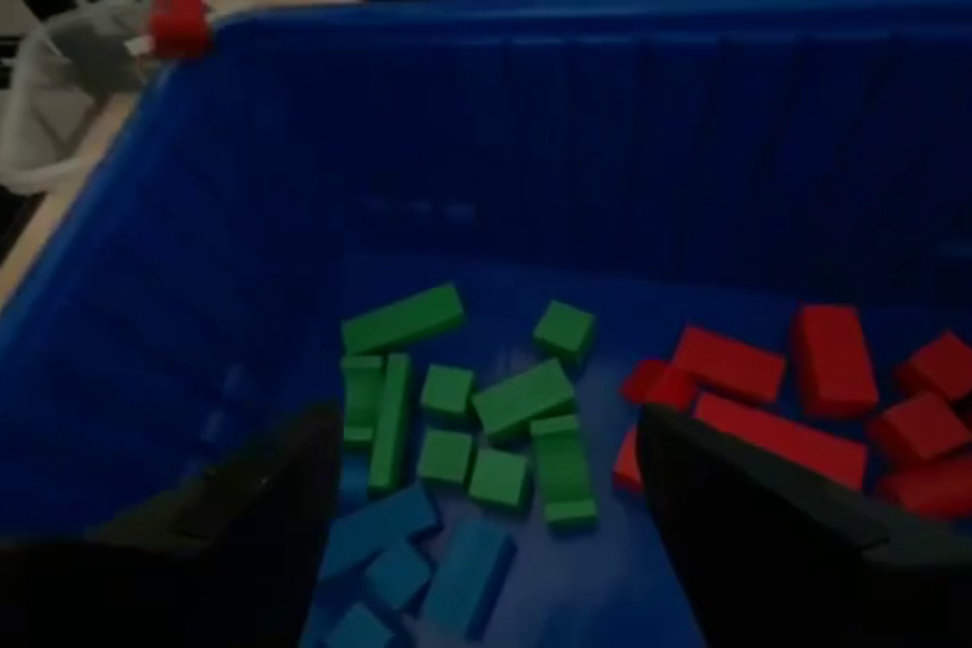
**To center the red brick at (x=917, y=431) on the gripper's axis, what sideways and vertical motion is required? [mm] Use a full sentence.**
In the gripper's frame, pointing the fingers straight at the red brick at (x=917, y=431) calls for a shift of 252 millimetres right and 105 millimetres down.

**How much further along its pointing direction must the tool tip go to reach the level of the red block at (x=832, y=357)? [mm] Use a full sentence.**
The approach-axis offset between the TCP and the red block at (x=832, y=357) is 211 millimetres.

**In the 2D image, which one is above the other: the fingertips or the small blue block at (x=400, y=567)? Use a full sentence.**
The fingertips appear above the small blue block at (x=400, y=567) in the 2D image.

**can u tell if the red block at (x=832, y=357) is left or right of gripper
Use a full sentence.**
To center on the red block at (x=832, y=357), the arm must translate right.

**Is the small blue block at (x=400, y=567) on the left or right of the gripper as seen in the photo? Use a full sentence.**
For alignment with the small blue block at (x=400, y=567), the direction of travel is left.

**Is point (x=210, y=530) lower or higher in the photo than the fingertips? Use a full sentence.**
Point (x=210, y=530) is lower in the photo.

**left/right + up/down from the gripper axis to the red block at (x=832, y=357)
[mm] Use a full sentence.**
The alignment correction needed for the red block at (x=832, y=357) in gripper coordinates is 225 millimetres right and 80 millimetres down.

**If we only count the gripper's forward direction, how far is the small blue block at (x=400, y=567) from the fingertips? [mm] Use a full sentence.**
The fingertips would draw even with the small blue block at (x=400, y=567) after a forward move of 173 millimetres.

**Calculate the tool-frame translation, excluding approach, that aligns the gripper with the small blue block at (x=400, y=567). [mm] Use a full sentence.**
In the gripper frame, pointing the fingers straight at the small blue block at (x=400, y=567) calls for a shift of 25 millimetres left and 198 millimetres down.

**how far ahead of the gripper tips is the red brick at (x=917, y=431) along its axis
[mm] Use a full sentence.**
Projected onto the approach axis, the distance from the fingertips to the red brick at (x=917, y=431) comes to 172 millimetres.

